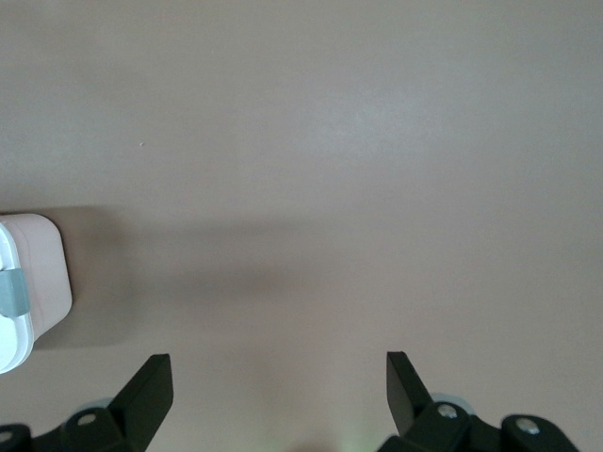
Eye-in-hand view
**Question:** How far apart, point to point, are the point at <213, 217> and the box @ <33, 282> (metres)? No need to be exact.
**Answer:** 0.27 metres.

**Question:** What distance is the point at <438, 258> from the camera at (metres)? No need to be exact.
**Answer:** 0.62 metres.

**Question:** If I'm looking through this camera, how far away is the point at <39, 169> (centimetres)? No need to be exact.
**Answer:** 61 centimetres.

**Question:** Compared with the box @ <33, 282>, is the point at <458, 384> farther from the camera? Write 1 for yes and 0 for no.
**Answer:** 1

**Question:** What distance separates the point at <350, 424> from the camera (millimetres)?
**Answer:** 675 millimetres.

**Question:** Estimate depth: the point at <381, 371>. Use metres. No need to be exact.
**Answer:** 0.65 metres.

